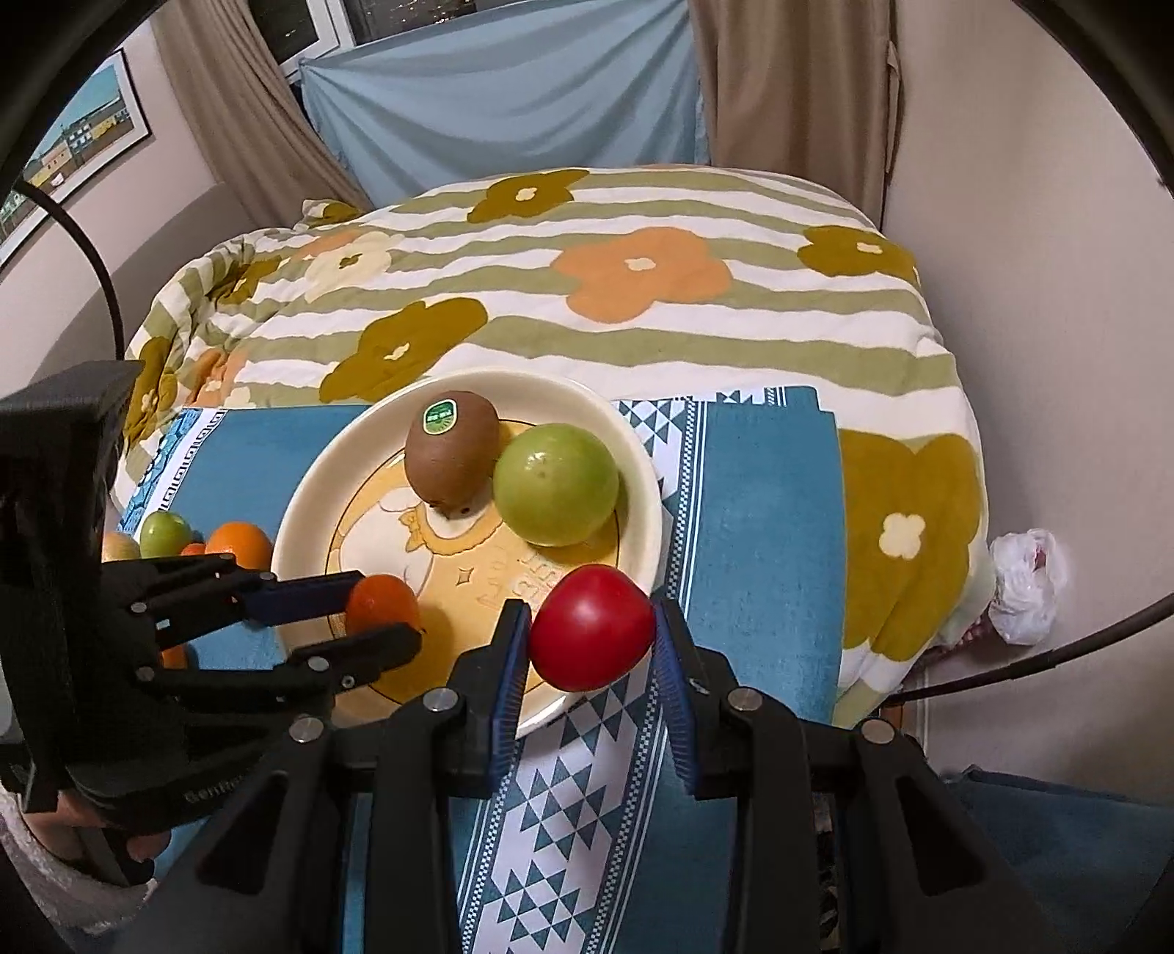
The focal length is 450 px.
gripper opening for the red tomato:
34 millimeters
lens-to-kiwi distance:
209 millimeters
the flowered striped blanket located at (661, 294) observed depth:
606 millimeters
